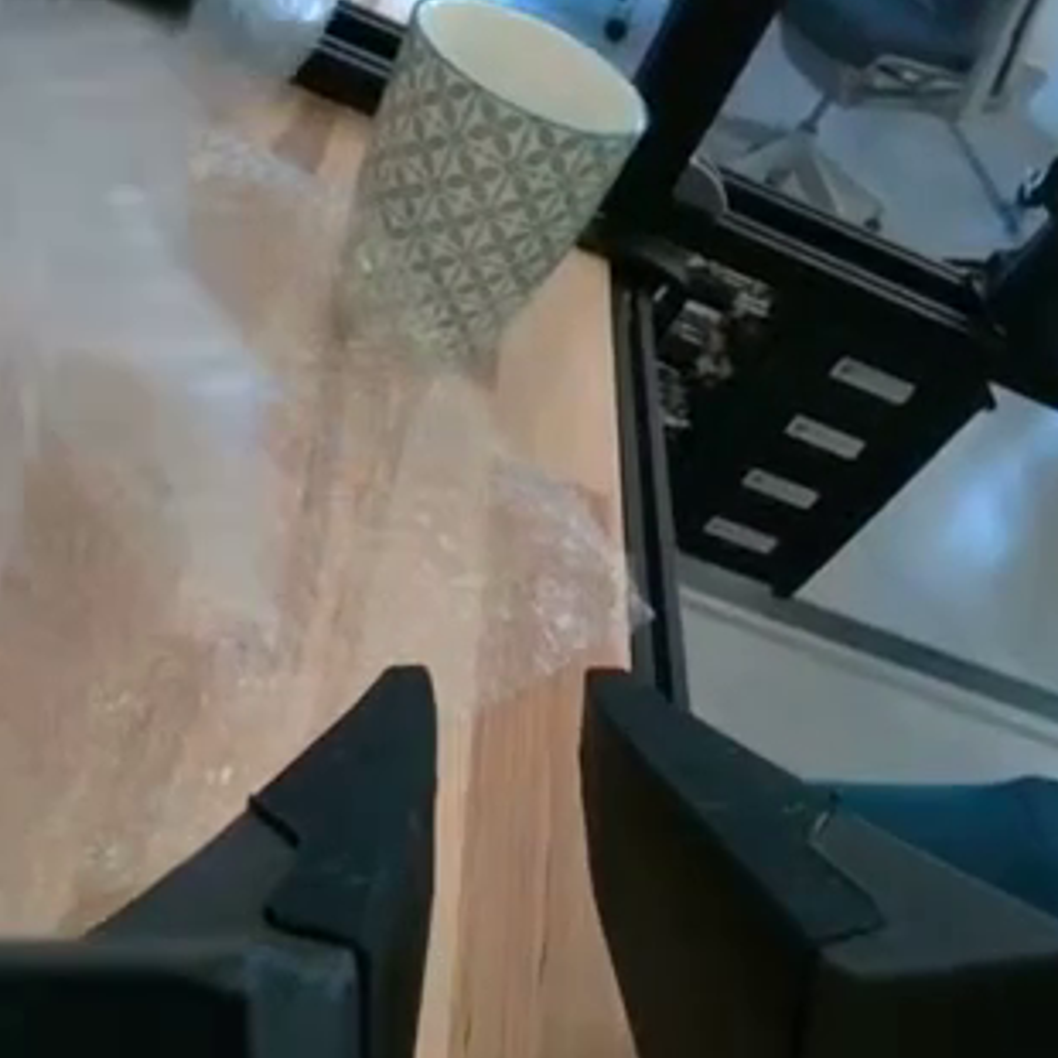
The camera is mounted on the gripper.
gripper opening for the patterned cup: 7.7 cm
length (the patterned cup): 11.9 cm
the patterned cup distance from viewpoint: 33.9 cm
